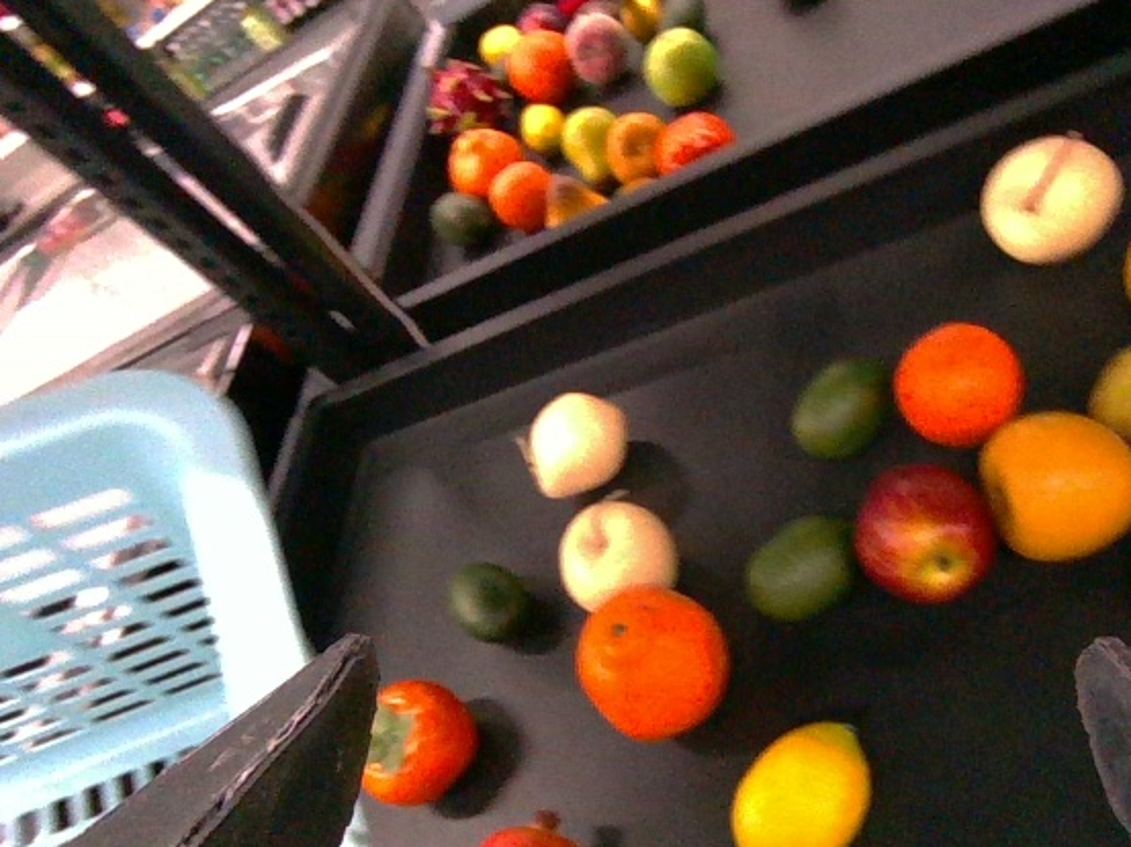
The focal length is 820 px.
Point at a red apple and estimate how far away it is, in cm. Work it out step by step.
Position in the image: (923, 530)
Opposite edges: (853, 535), (994, 535)
Size in pixels = 994 - 853 = 141 px
Physical size ≈ 8.0 cm
Distance = focal length × physical size / size in pixels = 820 × 8.0 / 141 = 46.5 cm
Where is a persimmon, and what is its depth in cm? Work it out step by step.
Position in the image: (418, 737)
Opposite edges: (412, 805), (435, 682)
Size in pixels = √((435 - 412)² + (805 - 682)²) = 125 px
Physical size ≈ 8.6 cm
Distance = focal length × physical size / size in pixels = 820 × 8.6 / 125 = 56.4 cm
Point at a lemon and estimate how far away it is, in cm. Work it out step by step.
Position in the image: (800, 798)
Opposite edges: (733, 800), (870, 800)
Size in pixels = 870 - 733 = 137 px
Physical size ≈ 7.4 cm
Distance = focal length × physical size / size in pixels = 820 × 7.4 / 137 = 44.3 cm
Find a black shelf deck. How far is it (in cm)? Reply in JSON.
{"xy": [984, 843], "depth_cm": 42.5}
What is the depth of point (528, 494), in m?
0.74
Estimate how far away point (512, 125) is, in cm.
120.2
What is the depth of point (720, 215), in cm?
81.5
